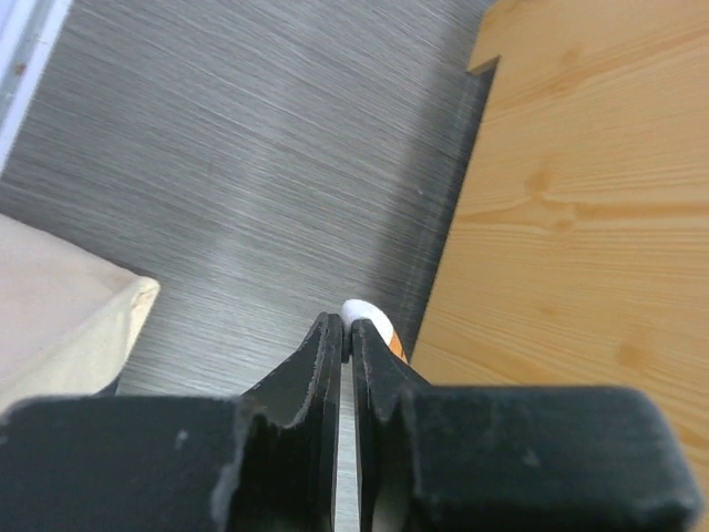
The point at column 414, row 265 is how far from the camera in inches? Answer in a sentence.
The point at column 414, row 265 has a depth from the camera of 15.0 inches.
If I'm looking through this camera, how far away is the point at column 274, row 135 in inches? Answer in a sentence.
The depth of the point at column 274, row 135 is 12.9 inches.
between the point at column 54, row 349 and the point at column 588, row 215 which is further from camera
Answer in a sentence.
Of the point at column 54, row 349 and the point at column 588, row 215, the one sitting further away is the point at column 588, row 215.
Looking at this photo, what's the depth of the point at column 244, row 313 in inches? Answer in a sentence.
From where the picture was taken, the point at column 244, row 313 is about 13.0 inches away.
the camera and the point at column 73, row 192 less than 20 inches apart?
Yes.
